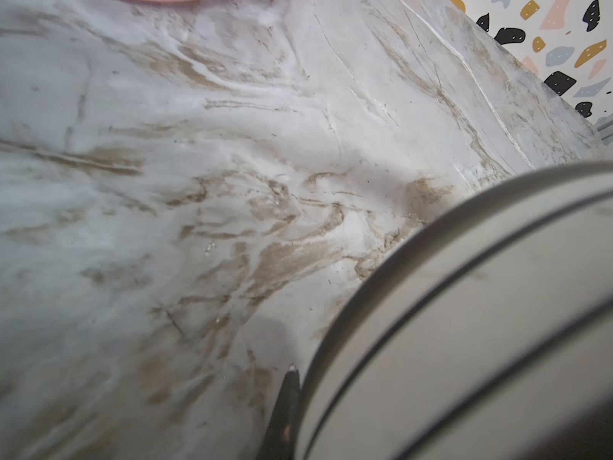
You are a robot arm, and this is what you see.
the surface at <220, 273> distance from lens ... 4.3 in
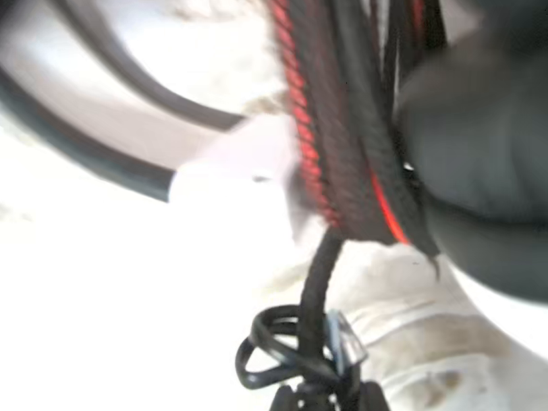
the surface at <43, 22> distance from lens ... 6.4 in
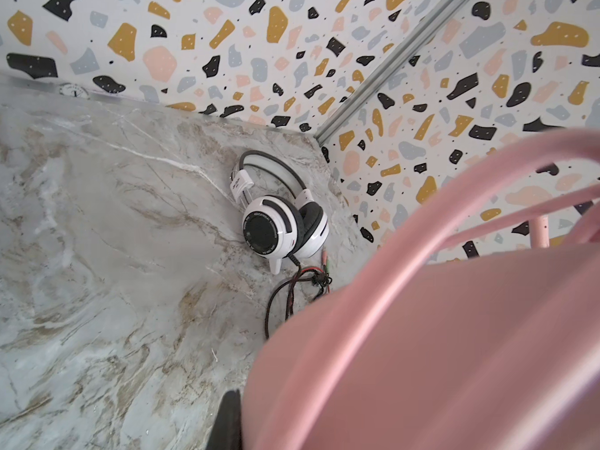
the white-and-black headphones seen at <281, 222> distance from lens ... 17.8 in
